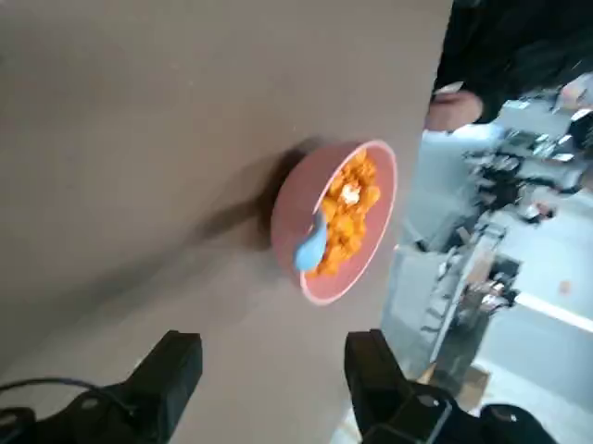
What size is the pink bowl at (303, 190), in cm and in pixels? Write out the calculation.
Actual span: about 10.9 cm
Edge pixels: (297, 285), (364, 142)
Span in pixels = sqrt((364 - 297)^2 + (285 - 142)^2) = 158 px
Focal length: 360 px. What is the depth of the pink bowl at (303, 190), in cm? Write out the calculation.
Distance from the camera = focal length * actual span / span in pixels = 360 * 10.9 / 158 = 24.8 cm
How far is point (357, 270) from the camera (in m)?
0.332
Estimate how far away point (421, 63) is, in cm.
42.6
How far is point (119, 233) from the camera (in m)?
0.184
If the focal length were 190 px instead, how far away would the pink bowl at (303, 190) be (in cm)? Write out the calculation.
Distance from the camera = focal length * actual span / span in pixels = 190 * 10.9 / 158 = 13.1 cm
